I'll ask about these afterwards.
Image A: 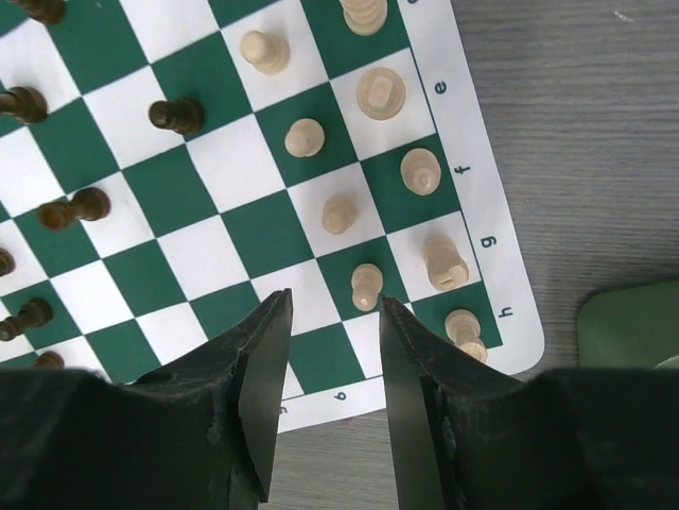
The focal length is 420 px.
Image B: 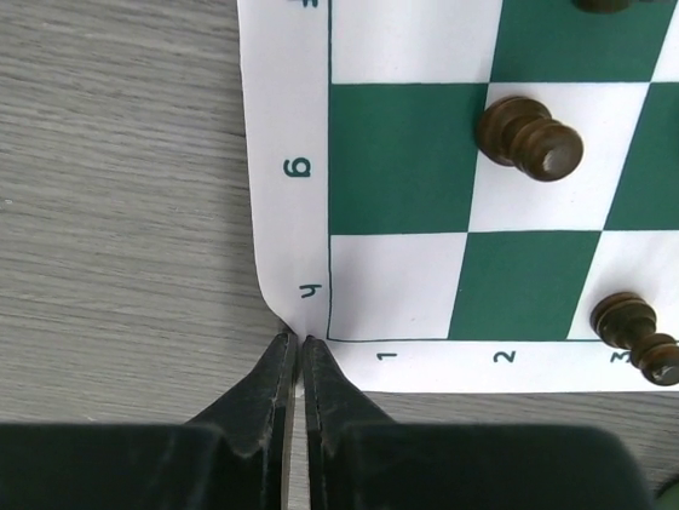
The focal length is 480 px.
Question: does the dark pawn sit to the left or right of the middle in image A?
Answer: left

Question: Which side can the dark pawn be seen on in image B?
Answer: right

